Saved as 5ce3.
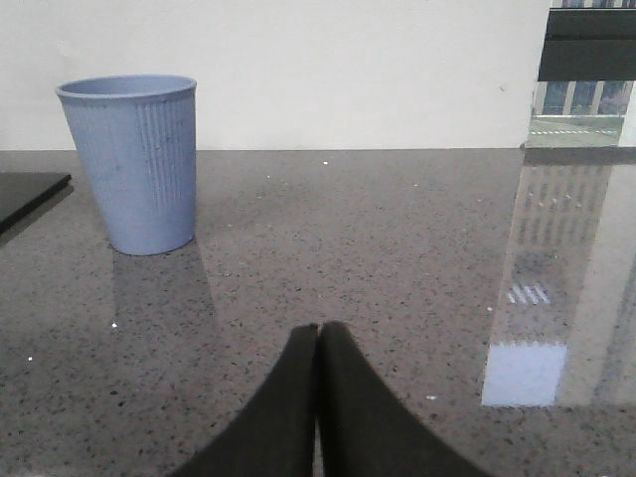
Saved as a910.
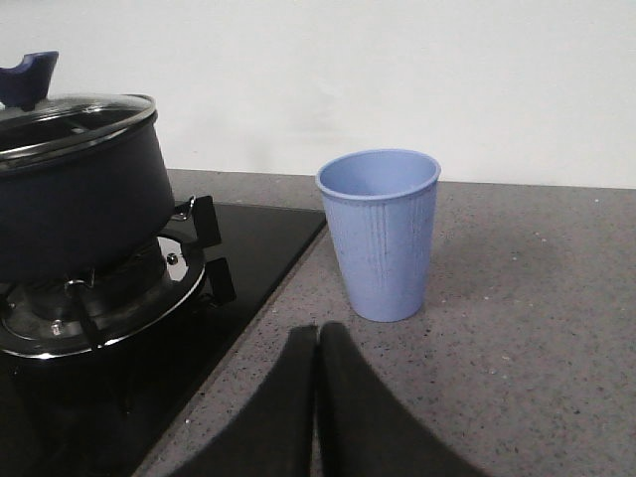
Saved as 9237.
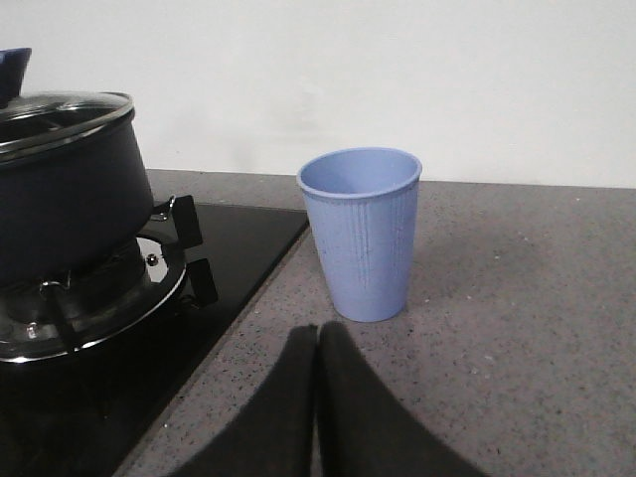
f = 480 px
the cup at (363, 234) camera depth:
295 mm
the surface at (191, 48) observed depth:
583 mm
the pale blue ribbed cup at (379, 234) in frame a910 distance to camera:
298 mm
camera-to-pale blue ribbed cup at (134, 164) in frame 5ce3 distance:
294 mm
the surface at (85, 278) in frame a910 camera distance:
345 mm
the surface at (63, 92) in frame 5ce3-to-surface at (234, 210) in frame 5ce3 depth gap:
124 mm
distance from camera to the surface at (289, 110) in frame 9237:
582 mm
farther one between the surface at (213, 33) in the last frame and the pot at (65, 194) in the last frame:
The surface at (213, 33) in the last frame
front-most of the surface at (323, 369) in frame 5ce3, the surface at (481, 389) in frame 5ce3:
The surface at (323, 369) in frame 5ce3
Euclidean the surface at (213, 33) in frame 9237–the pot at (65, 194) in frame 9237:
328 mm
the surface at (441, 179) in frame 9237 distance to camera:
563 mm
